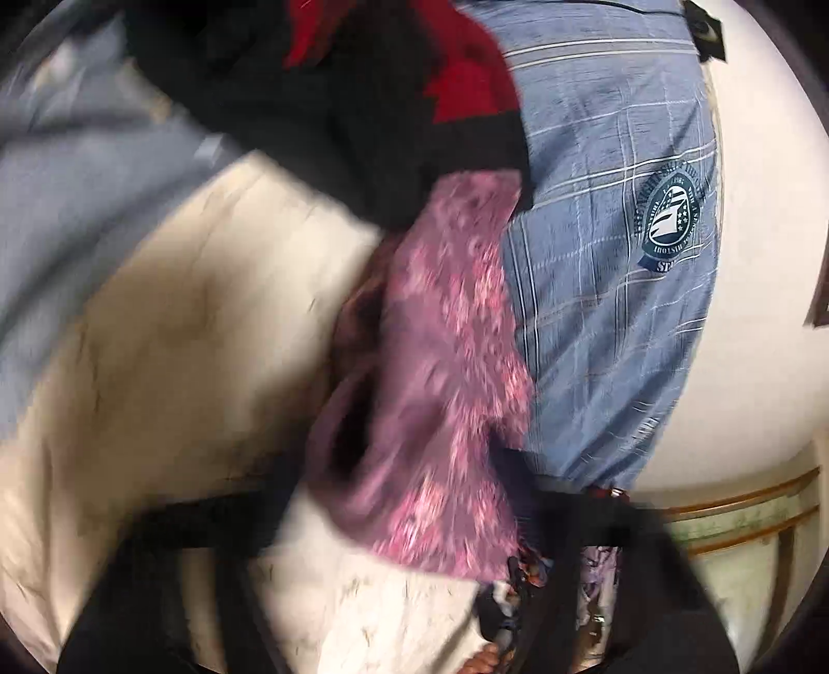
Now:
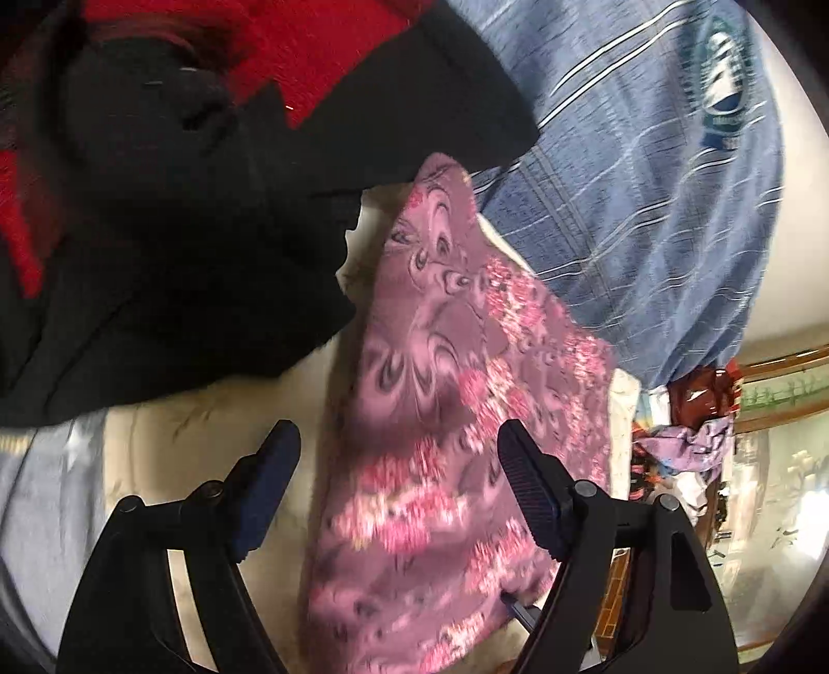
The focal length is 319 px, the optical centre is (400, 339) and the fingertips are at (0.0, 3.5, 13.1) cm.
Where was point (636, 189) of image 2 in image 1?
[579, 281]
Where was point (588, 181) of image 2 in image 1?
[549, 260]
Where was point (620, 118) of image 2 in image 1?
[584, 224]
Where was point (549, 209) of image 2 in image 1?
[517, 269]
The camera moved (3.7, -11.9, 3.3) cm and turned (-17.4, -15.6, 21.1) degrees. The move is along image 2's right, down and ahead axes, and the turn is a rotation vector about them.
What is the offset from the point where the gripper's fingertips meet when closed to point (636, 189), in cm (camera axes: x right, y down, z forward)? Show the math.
In image 1: (579, 281)
Lens distortion: too large to triangulate
Depth by eye ≈ 19.0 cm
Right of the camera ≈ 19.7 cm
Down from the camera ≈ -12.6 cm
From the fingertips = (right, down, depth) - fingertips = (19.7, -12.6, 19.0) - (0.0, 3.5, 13.1) = (19.7, -16.1, 5.9) cm
Would closing now pinch that exact spot? no
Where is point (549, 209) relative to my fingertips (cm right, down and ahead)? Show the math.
In image 1: (517, 269)
Lens distortion: large, but it has little effect on this depth
With the camera's turn undone = (517, 269) rotated by (17.4, 15.6, -21.1) degrees = (590, 65)
Disparity in y = 65 - 209 = -144 px
Pixels from centre = 65 - 339 = -274 px
Depth = (focal length · move down - pixels from centre · move ahead) / disparity = (319 · (-11.9) - (-274) · 3.3) / (-144) = (-3796.1 - (-904.2)) / (-144) = -2891.9 / (-144) = 20.1 cm
Right of the camera ≈ 10.9 cm
Down from the camera ≈ -9.5 cm
From the fingertips = (right, down, depth) - fingertips = (10.9, -9.5, 20.1) - (0.0, 3.5, 13.1) = (10.9, -13.0, 7.0) cm
Would closing now pinch that exact spot? no
